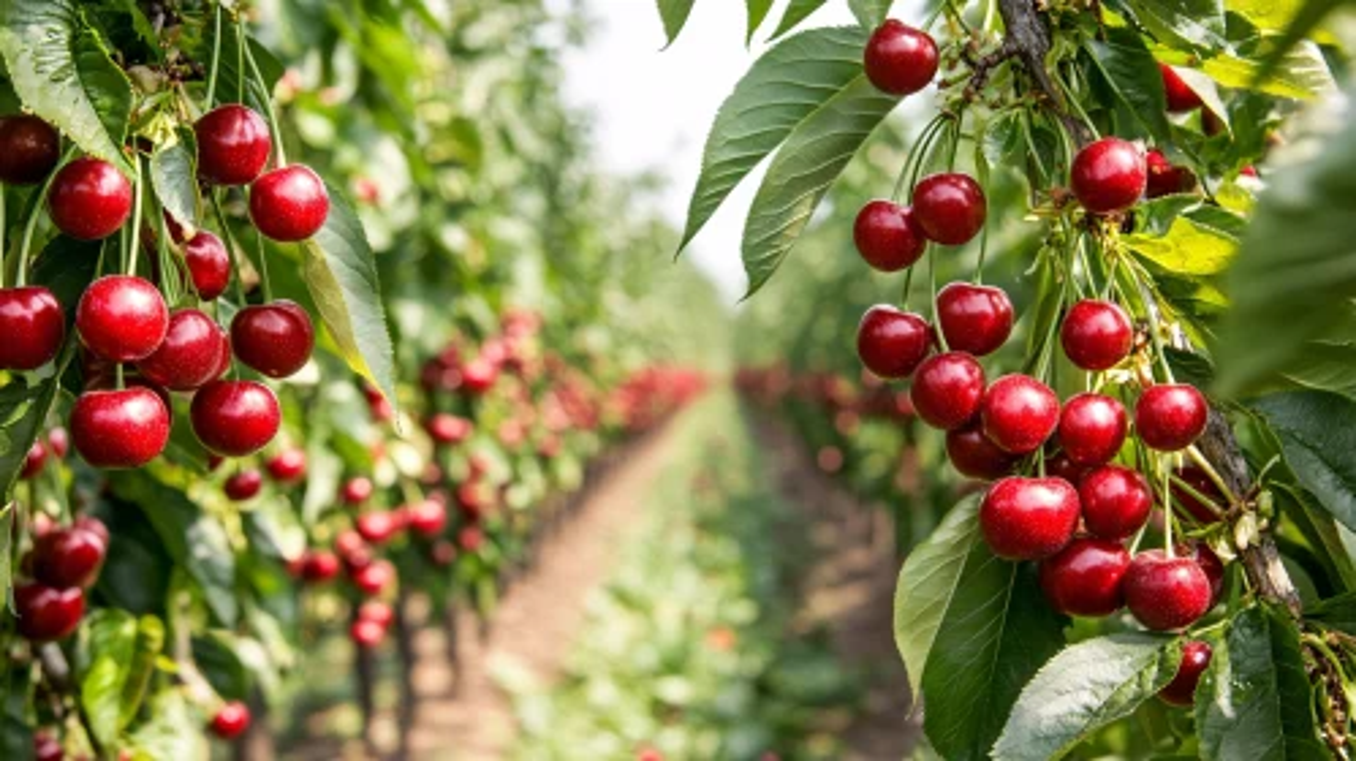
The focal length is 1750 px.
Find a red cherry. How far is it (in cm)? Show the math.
Position in the image: (120, 428)
Edge pixels: (72, 430), (167, 425)
Apparent size = sqrt((167 - 72)^2 + (430 - 425)^2) = 95 px
Physical size ≈ 2.3 cm
Depth = focal length * physical size / apparent size = 1750 * 2.3 / 95 = 42.4 cm
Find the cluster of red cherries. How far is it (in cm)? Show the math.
Position in the image: (1028, 409)
Edge pixels: (881, 28), (1186, 702)
Apparent size = sqrt((1186 - 881)^2 + (702 - 28)^2) = 740 px
Physical size ≈ 18.4 cm
Depth = focal length * physical size / apparent size = 1750 * 18.4 / 740 = 43.5 cm
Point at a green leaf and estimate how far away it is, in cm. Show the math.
Position in the image: (770, 110)
Edge pixels: (680, 248), (843, 28)
Apparent size = sqrt((843 - 680)^2 + (248 - 28)^2) = 274 px
Physical size ≈ 7.2 cm
Depth = focal length * physical size / apparent size = 1750 * 7.2 / 274 = 46.0 cm
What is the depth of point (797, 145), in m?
0.460
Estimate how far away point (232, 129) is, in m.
0.430
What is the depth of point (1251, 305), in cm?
27.4
